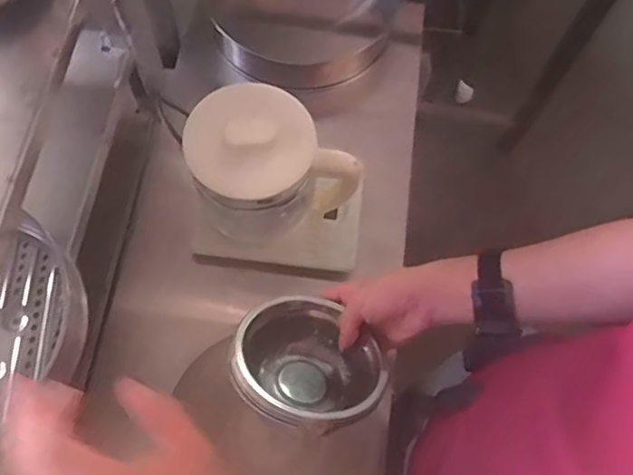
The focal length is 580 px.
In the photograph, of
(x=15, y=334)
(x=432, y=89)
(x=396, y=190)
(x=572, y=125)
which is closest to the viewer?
(x=15, y=334)

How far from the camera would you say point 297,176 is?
2.226 feet

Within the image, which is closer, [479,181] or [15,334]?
[15,334]

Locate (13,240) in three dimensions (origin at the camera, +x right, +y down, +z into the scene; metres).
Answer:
(-0.358, 0.004, 0.682)

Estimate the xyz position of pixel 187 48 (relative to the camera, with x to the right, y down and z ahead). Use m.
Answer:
(-0.242, -0.352, 1.079)

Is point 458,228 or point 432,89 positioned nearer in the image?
point 432,89

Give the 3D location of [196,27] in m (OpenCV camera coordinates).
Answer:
(-0.218, -0.382, 1.054)

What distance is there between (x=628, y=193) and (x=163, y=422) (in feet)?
7.114

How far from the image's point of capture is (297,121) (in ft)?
2.243

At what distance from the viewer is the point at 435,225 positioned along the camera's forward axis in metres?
2.085

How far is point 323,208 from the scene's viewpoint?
2.703 feet

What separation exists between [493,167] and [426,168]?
246mm

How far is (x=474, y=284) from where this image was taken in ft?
1.787

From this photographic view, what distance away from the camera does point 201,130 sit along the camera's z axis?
65.3 cm

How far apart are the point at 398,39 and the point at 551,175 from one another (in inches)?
43.47

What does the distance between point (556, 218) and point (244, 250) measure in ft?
5.399

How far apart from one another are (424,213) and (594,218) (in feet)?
2.067

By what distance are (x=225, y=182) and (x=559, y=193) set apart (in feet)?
5.774

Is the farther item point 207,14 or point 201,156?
point 207,14

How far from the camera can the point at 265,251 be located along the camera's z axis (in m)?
0.811

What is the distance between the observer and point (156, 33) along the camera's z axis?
0.989 metres

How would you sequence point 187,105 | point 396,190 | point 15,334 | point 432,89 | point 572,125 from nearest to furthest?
point 15,334, point 396,190, point 187,105, point 432,89, point 572,125

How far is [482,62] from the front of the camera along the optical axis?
2072 mm
